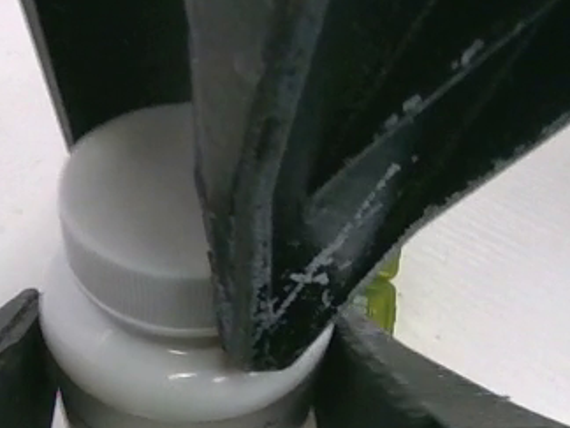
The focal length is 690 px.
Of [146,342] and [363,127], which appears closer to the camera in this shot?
[363,127]

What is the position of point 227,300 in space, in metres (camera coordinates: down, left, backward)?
(0.011, 0.007, -0.085)

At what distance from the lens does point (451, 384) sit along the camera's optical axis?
0.096m

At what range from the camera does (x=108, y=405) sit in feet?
0.348

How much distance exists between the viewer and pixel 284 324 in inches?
3.55

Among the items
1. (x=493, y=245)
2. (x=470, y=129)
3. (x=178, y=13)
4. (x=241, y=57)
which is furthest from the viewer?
(x=493, y=245)

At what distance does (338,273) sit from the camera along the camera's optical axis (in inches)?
3.58

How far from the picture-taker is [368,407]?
99 millimetres

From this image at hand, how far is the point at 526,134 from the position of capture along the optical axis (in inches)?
3.30

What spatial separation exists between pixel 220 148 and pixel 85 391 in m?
0.060

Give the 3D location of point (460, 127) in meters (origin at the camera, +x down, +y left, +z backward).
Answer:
(-0.010, -0.020, -0.085)

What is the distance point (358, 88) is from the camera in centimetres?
6.9

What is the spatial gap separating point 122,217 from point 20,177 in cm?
26.2

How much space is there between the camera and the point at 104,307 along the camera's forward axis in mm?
97

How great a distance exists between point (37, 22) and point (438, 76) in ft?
0.182

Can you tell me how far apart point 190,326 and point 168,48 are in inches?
1.77

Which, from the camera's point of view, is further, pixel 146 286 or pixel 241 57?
pixel 146 286

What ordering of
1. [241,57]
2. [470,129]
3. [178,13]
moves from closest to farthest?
[241,57] < [470,129] < [178,13]

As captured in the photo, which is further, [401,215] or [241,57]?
[401,215]

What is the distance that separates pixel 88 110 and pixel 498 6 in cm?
6.5

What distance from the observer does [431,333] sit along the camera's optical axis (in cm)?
31.1

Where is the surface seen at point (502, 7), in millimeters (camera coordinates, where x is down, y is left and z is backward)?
(-19, -19, -66)
